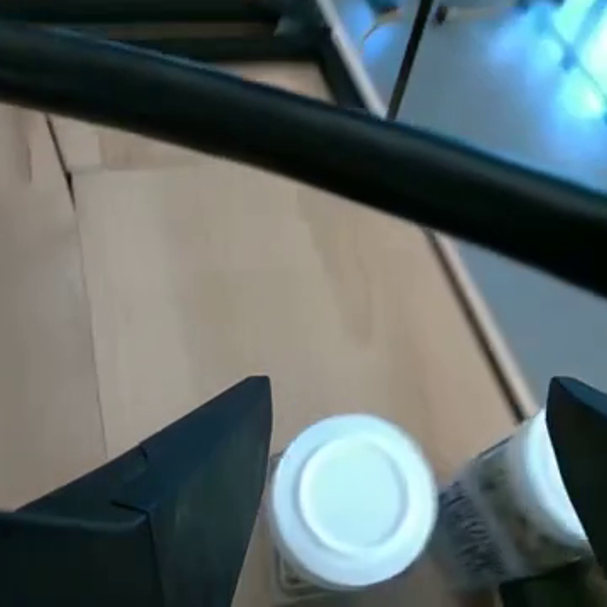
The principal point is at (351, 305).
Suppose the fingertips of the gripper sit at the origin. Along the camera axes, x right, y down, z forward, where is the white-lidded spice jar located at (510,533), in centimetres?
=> (3.8, 5.5, 6.7)
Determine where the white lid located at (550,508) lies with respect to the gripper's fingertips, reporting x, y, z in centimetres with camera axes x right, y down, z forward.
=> (4.4, 3.9, 4.6)
